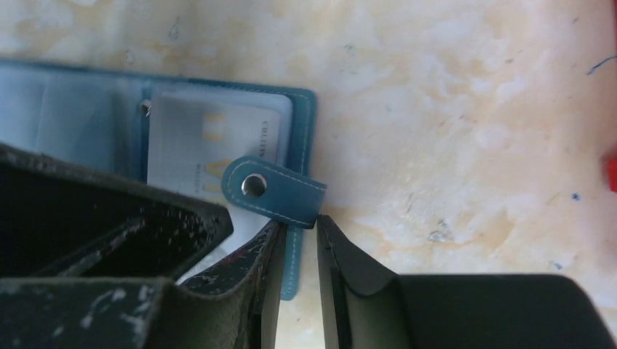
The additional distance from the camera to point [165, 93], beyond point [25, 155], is seven centimetres.
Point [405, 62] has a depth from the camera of fourteen centimetres.
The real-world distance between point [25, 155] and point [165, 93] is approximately seven centimetres.
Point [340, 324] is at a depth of eight centimetres.
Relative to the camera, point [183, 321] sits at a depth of four centimetres.
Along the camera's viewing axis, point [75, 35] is fourteen centimetres out.
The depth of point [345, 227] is fifteen centimetres.
